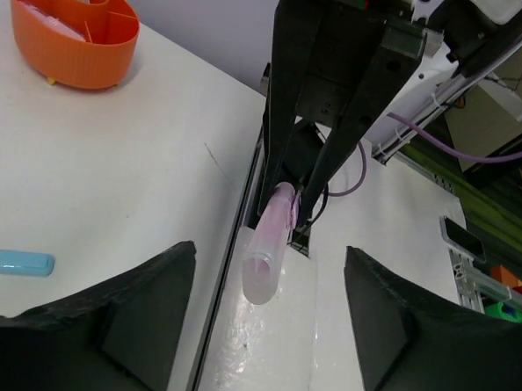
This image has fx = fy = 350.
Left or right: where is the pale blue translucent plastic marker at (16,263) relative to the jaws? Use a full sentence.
To bring the tool in line with the pale blue translucent plastic marker at (16,263), nudge it left.
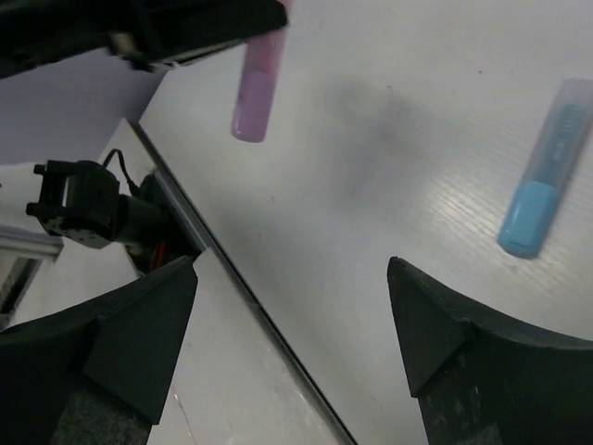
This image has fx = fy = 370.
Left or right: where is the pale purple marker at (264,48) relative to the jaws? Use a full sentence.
To bring the tool in line with the pale purple marker at (264,48), nudge it left.
